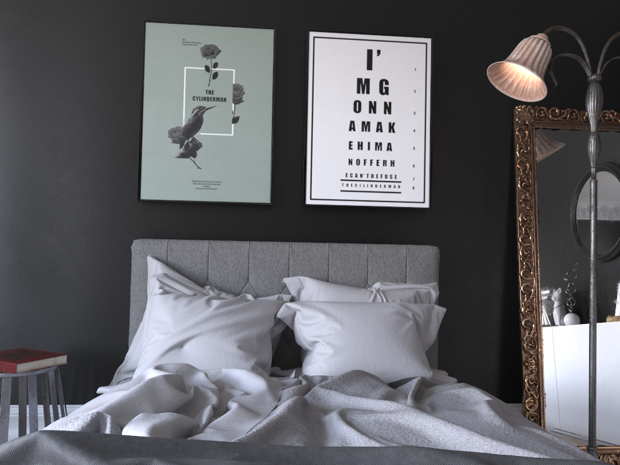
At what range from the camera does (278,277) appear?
3073mm

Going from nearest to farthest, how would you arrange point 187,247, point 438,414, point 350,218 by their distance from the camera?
point 438,414
point 187,247
point 350,218

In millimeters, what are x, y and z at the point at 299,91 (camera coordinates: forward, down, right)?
(3289, -928, -65)

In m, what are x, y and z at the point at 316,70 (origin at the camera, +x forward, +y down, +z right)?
(3.25, -1.05, 0.04)

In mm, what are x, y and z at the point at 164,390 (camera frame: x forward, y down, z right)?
(1669, 457, -453)

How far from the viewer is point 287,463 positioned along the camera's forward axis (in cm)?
126

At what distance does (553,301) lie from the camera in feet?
10.7

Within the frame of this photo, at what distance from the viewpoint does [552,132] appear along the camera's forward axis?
338 cm

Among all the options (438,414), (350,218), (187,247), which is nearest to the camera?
(438,414)

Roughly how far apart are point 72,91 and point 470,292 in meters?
2.69

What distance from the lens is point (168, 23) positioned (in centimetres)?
318

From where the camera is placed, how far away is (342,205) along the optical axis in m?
3.24

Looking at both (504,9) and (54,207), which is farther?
(504,9)

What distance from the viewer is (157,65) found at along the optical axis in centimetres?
317

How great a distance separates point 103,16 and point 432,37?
199cm

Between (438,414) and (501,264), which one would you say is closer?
(438,414)

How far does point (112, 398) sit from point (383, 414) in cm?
89

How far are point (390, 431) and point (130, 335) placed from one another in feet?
6.25

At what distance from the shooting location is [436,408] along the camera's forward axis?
1.95 metres

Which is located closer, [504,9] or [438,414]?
[438,414]

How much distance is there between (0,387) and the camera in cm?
271

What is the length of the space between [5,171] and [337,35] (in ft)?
6.96

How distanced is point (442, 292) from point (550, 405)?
0.91m
